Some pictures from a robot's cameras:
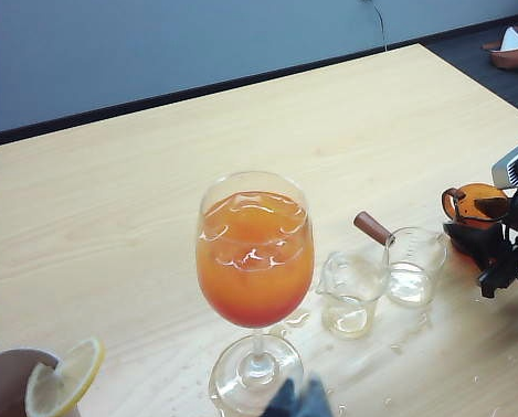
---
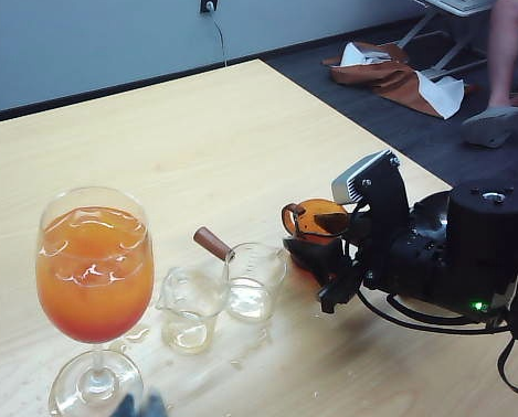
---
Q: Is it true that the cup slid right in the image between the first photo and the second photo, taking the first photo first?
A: No
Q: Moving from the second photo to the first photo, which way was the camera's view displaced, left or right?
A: Left
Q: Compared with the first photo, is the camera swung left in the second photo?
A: No
